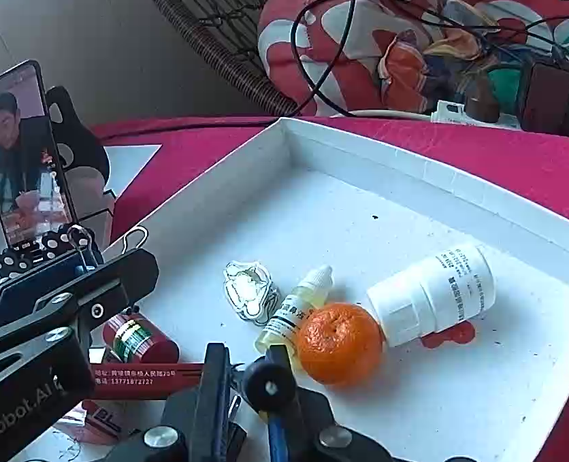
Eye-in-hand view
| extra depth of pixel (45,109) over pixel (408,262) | 41mm |
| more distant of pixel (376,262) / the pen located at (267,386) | pixel (376,262) |
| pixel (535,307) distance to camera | 197mm |
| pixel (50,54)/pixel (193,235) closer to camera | pixel (193,235) |
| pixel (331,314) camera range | 193mm |
